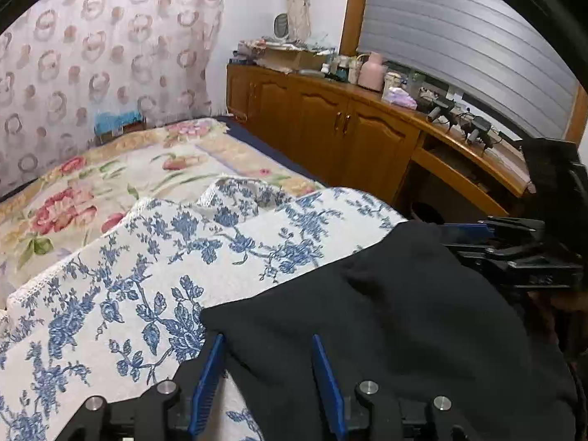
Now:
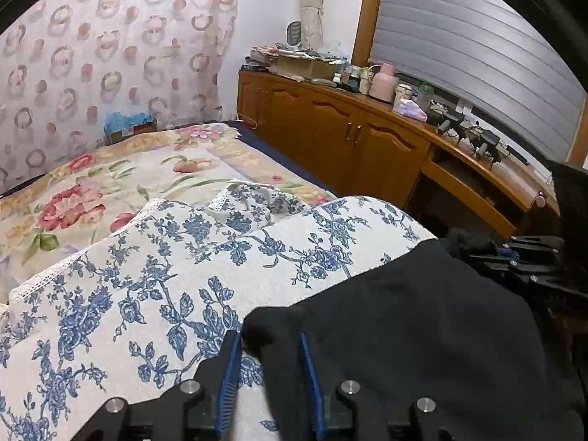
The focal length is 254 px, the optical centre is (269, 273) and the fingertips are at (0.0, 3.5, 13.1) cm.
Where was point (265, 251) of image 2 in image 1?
[235, 248]
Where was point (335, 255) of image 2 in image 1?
[305, 250]
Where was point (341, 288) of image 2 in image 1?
[302, 280]
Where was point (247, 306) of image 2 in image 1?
[215, 302]
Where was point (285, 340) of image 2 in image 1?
[246, 334]
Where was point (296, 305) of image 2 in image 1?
[255, 299]
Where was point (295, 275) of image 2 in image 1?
[263, 271]
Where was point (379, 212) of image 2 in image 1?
[355, 204]
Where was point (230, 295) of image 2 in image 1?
[200, 293]
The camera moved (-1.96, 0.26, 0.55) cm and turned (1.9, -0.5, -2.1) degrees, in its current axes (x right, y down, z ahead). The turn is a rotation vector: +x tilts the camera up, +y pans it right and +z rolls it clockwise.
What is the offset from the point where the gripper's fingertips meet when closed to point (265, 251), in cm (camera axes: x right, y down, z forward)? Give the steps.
Same point in image 1: (235, 248)
Lens distortion: small
With the camera's turn undone = (235, 248) rotated by (-1.9, 0.5, 2.1) degrees = (238, 255)
Shift in x = 238 − 265 = -27 px
Pixels from centre = 238 − 269 = -31 px
Depth = (focal length × move right − pixels from centre × move ahead) / shift = (254 × (-1.96) − (-31) × 0.55) / (-27) = (-497.84 − (-17.05)) / (-27) = -480.79 / (-27) = 17.8 cm
Right of the camera = (x − centre x) × depth / focal length = (265 − 269) × 17.8 / 254 = -0.3 cm
Down from the camera = (y − centre y) × depth / focal length = (251 − 273) × 17.8 / 254 = -1.5 cm
From the fingertips = (right, down, depth) − fingertips = (-0.3, -1.5, 17.8) − (0.0, 3.5, 13.1) = (-0.3, -5.0, 4.7) cm
Is that point where the fingertips would close? no
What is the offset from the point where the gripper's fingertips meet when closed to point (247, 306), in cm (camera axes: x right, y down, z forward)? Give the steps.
Same point in image 1: (215, 302)
Lens distortion: small
With the camera's turn undone = (215, 302) rotated by (-1.9, 0.5, 2.1) degrees = (216, 309)
Shift in x = 216 − 247 = -31 px
Pixels from centre = 216 − 269 = -53 px
Depth = (focal length × move right − pixels from centre × move ahead) / shift = (254 × (-1.96) − (-53) × 0.55) / (-31) = (-497.84 − (-29.15)) / (-31) = -468.69 / (-31) = 15.1 cm
Right of the camera = (x − centre x) × depth / focal length = (247 − 269) × 15.1 / 254 = -1.3 cm
Down from the camera = (y − centre y) × depth / focal length = (306 − 273) × 15.1 / 254 = 2.0 cm
From the fingertips = (right, down, depth) − fingertips = (-1.3, 2.0, 15.1) − (0.0, 3.5, 13.1) = (-1.3, -1.5, 2.0) cm
Is that point where the fingertips would close? no
